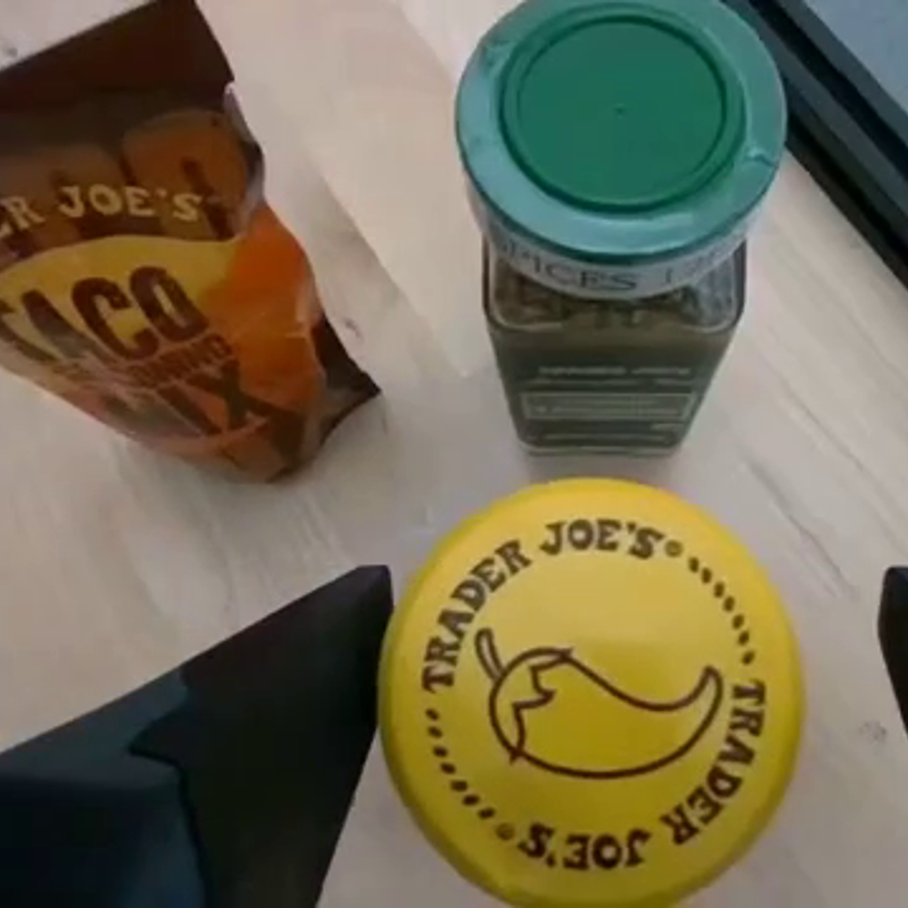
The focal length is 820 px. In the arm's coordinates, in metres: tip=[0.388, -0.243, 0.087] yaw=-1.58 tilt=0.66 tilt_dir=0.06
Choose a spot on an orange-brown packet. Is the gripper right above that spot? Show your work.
Orange-brown packet: pixel (107, 281)
Spot straight below the gripper: (641, 599)
Error right in the picture ≈ -0.081 m
Error up in the picture ≈ 0.049 m
Picture right, in the arm's axes = (cos(yaw), sin(yaw)) = (cos(-1.58), sin(-1.58)) = (-0.009, -1.000)
Picture up, in the arm's axes = (-sin(yaw), cos(yaw)) = (1.000, -0.009)
Move = error right × picture right + error up × picture up = -0.081 × (-0.009, -1.000) + 0.049 × (1.000, -0.009) = (0.050, 0.081) m
Goal = tip + move = (0.388, -0.243) + (0.050, 0.081) = (0.438, -0.162) m
Length of the move = √(0.050² + 0.081²) = 0.095 m
Lined up (within 0.02 m)? 0.095 ≥ 0.02, so no
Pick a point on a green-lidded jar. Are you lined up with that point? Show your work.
Green-lidded jar: pixel (621, 203)
Spot straight below the gripper: (641, 599)
Error right in the picture ≈ -0.002 m
Error up in the picture ≈ 0.049 m
Picture right, in the arm's axes = (cos(yaw), sin(yaw)) = (cos(-1.58), sin(-1.58)) = (-0.009, -1.000)
Picture up, in the arm's axes = (-sin(yaw), cos(yaw)) = (1.000, -0.009)
Move = error right × picture right + error up × picture up = -0.002 × (-0.009, -1.000) + 0.049 × (1.000, -0.009) = (0.049, 0.002) m
Goal = tip + move = (0.388, -0.243) + (0.049, 0.002) = (0.437, -0.241) m
Length of the move = √(0.049² + 0.002²) = 0.049 m
Lined up (within 0.02 m)? 0.049 ≥ 0.02, so no
